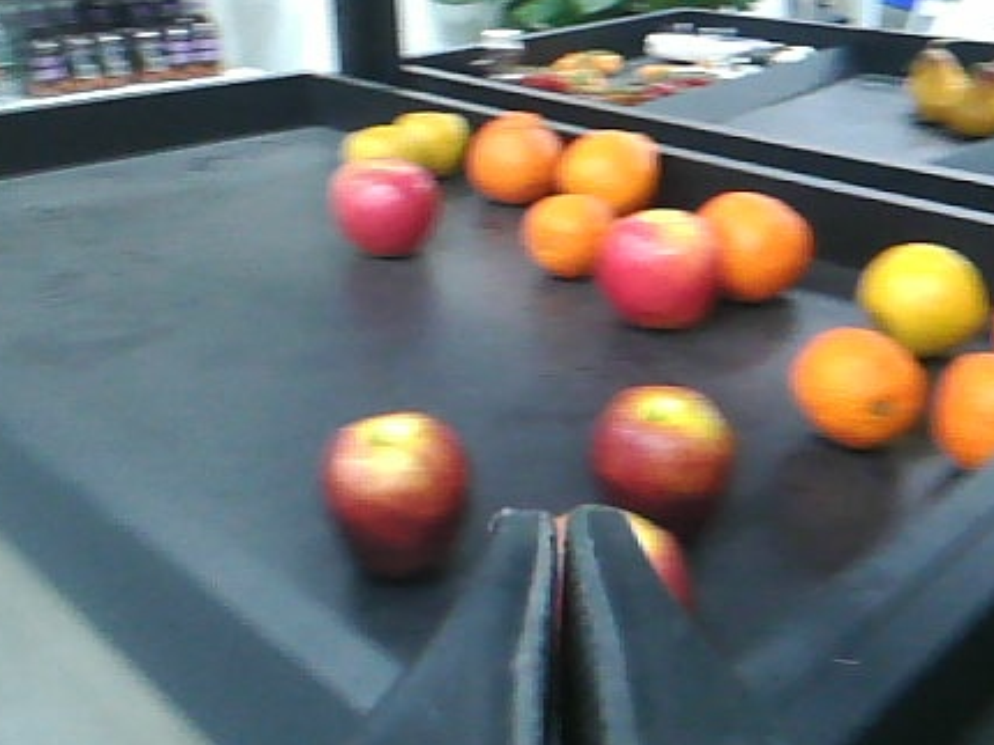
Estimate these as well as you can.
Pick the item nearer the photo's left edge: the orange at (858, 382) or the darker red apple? The darker red apple
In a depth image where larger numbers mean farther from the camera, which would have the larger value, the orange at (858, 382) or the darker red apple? The darker red apple
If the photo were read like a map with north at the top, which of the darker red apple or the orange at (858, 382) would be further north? The darker red apple
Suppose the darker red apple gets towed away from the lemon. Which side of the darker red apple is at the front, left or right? Left
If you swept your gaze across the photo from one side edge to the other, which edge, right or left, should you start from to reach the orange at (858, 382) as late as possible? Left
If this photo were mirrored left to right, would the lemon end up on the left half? Yes
